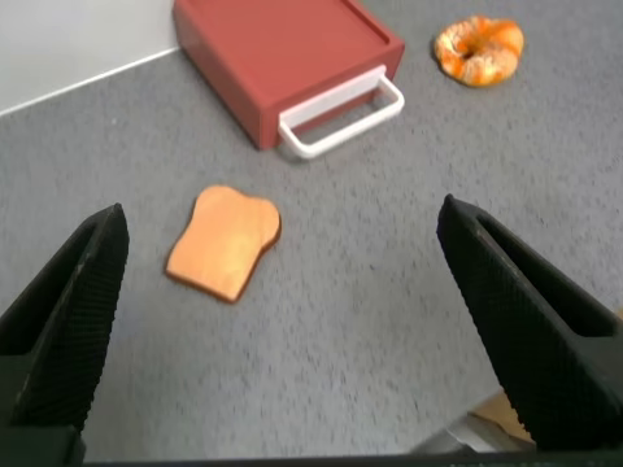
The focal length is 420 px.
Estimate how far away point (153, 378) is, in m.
0.391
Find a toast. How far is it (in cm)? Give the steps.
Position in the image: (235, 226)
Edges: (203, 289), (248, 196)
Apparent size = √((248 - 203)² + (289 - 196)²) = 103 px
Real size ≈ 11.1 cm
Depth = focal length × real size / apparent size = 420 × 11.1 / 103 = 45.3 cm
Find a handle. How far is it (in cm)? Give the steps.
Position in the image: (373, 79)
Edges: (329, 90), (352, 136)
Apparent size = √((352 - 329)² + (136 - 90)²) = 51 px
Real size ≈ 6.0 cm
Depth = focal length × real size / apparent size = 420 × 6.0 / 51 = 49.4 cm
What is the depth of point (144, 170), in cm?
49.6
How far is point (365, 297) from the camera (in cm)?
42.5
